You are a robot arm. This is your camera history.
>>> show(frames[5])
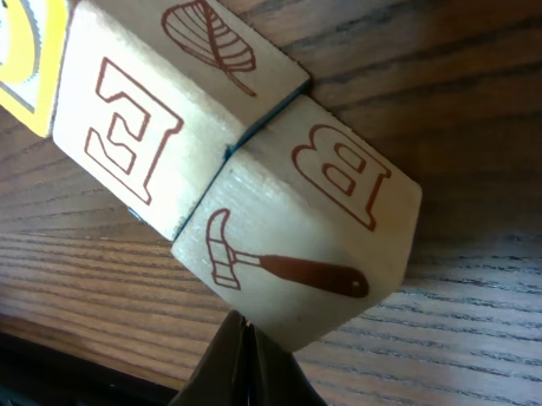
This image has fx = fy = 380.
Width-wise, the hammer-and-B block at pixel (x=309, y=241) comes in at 3.1 cm.
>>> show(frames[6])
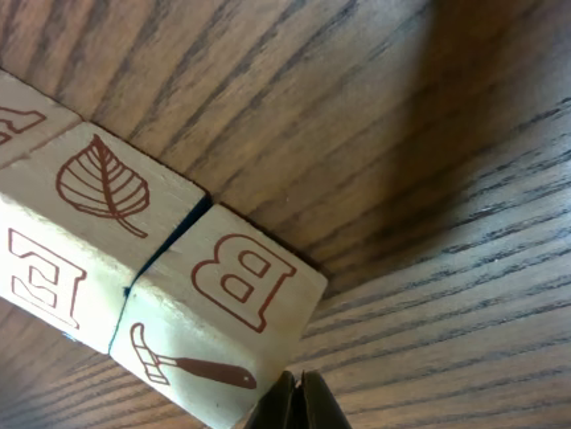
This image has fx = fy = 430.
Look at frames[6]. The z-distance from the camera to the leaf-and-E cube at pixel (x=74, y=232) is 7.9 cm.
